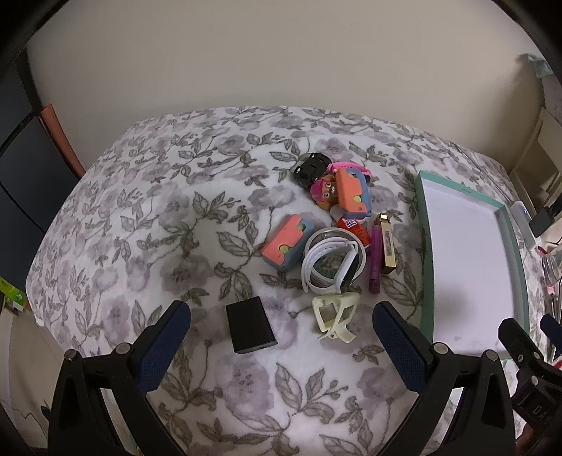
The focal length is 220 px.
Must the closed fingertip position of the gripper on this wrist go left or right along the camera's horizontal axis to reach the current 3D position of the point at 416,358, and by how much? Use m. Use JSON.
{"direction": "right", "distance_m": 0.054}

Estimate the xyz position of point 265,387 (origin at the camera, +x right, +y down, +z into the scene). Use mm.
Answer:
(-15, 150, 184)

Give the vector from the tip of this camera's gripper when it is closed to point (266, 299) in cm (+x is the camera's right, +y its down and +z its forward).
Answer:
(-1.5, 3.0, 10.6)

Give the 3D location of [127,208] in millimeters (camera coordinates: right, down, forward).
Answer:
(-288, -63, 331)

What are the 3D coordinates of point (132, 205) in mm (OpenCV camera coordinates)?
(-275, -67, 332)

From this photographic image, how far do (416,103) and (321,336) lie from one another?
0.555 meters

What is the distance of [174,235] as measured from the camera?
0.954 feet

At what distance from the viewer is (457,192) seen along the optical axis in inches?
11.29

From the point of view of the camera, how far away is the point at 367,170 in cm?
31.2

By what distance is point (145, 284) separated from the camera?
0.252 metres

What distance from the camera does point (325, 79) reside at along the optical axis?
1.325 ft

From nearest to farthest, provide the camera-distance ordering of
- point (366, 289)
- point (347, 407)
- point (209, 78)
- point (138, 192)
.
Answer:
point (347, 407)
point (366, 289)
point (138, 192)
point (209, 78)

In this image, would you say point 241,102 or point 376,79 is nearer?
point 376,79

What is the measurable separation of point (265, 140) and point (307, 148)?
91 mm

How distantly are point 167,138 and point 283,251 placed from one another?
1.489 feet

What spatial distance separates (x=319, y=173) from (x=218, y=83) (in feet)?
1.435

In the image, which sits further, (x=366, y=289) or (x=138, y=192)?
(x=138, y=192)

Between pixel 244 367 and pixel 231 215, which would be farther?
pixel 231 215

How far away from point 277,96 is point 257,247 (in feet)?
1.417

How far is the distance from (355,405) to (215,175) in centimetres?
39.0

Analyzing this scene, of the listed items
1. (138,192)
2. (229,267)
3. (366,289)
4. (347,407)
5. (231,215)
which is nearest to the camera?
(347,407)

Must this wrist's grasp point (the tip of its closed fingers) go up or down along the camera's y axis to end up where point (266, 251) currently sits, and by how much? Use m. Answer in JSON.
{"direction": "up", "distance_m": 0.023}

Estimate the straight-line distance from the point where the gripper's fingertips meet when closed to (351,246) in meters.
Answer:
0.095

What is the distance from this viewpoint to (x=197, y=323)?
224mm

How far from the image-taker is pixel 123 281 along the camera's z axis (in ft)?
0.840

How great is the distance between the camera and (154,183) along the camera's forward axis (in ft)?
1.185

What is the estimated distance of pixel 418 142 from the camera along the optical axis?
38.2 centimetres
